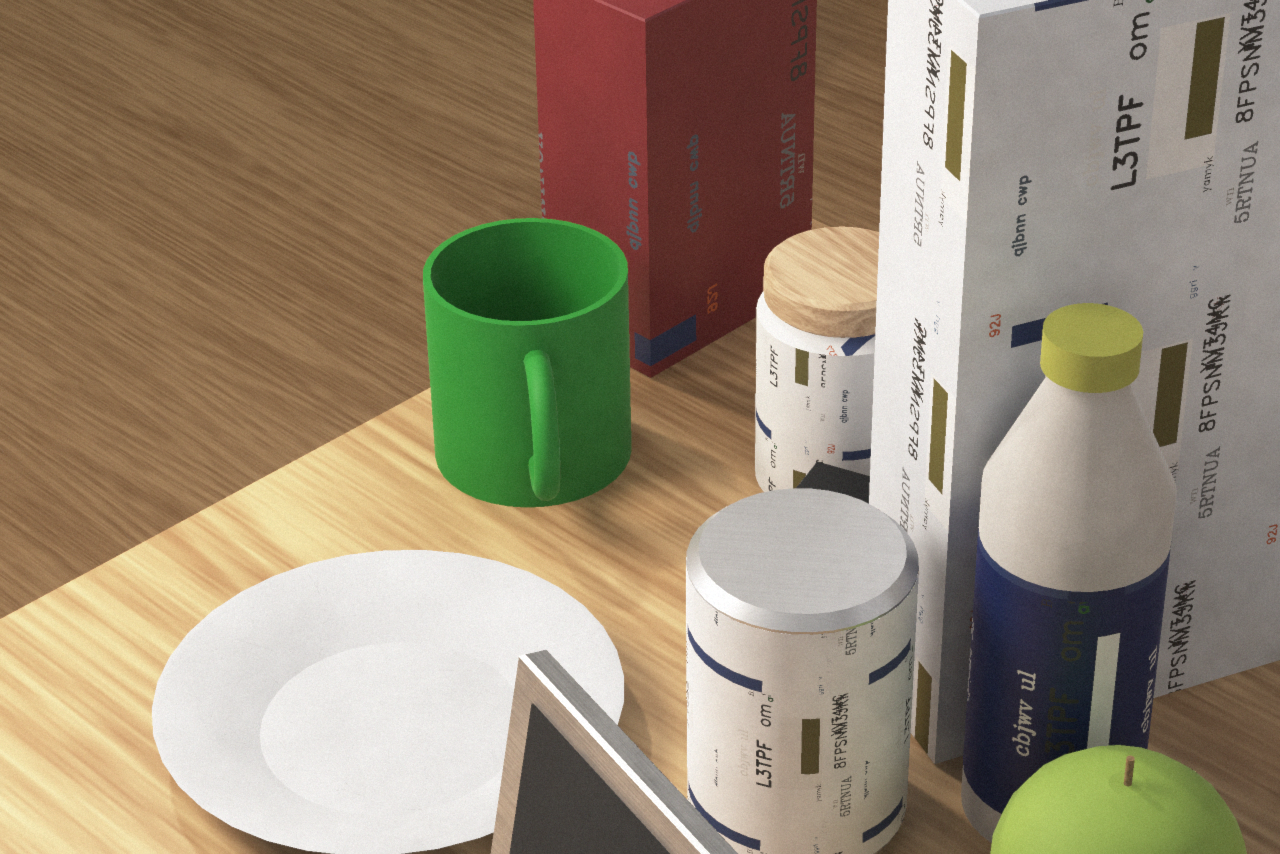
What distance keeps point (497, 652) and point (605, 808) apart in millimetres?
355

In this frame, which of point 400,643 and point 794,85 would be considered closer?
point 400,643

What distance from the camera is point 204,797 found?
0.937m

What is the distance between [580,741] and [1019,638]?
10.00 inches

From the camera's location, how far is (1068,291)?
0.881m

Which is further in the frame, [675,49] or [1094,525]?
[675,49]

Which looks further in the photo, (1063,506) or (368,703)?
(368,703)

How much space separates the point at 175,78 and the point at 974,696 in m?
2.349

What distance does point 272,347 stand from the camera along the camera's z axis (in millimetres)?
2679

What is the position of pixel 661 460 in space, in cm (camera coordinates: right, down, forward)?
(0.9, 1.3, 112.5)

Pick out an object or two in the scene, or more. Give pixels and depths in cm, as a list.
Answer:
- bottle (1067, 566): 86.4 cm
- mug (529, 377): 104.6 cm

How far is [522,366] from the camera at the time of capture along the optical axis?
1063 mm

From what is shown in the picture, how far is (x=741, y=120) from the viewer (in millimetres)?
1148

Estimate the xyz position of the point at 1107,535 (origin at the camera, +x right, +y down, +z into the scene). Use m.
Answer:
(0.142, 0.033, 0.857)

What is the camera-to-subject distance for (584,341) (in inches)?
41.94

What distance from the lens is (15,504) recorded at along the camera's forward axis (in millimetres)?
2477

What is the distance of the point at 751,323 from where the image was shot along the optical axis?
1.208 metres

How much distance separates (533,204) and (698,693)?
2.015m
